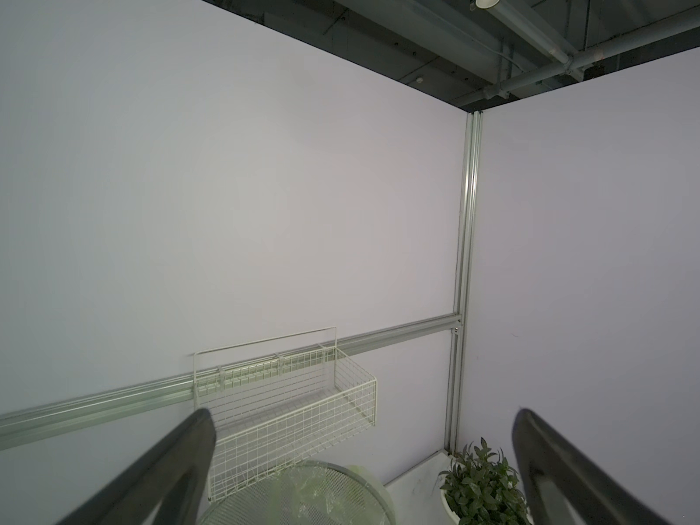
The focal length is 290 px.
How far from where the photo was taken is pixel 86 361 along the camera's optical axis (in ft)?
1.427

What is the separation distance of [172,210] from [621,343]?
0.860 meters

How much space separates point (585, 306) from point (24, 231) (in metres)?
0.954

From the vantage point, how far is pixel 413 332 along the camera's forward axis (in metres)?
0.777

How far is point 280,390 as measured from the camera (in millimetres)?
595

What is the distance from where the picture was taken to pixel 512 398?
769 millimetres

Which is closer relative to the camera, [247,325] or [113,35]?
[113,35]

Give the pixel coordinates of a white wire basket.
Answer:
(289, 399)

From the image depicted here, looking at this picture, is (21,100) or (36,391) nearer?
(21,100)

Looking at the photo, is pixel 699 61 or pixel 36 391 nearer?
pixel 36 391

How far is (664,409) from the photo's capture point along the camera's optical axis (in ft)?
1.718

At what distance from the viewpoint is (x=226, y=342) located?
53.2 cm

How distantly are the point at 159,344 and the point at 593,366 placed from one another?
0.840 meters

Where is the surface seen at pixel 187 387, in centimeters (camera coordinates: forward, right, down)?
(49.8, -26.2, 19.0)

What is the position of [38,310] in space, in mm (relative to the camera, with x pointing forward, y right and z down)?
(402, -398, 57)

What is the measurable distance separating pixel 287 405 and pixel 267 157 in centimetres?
45.0

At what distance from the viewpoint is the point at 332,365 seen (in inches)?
25.85

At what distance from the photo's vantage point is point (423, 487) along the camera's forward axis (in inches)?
30.60
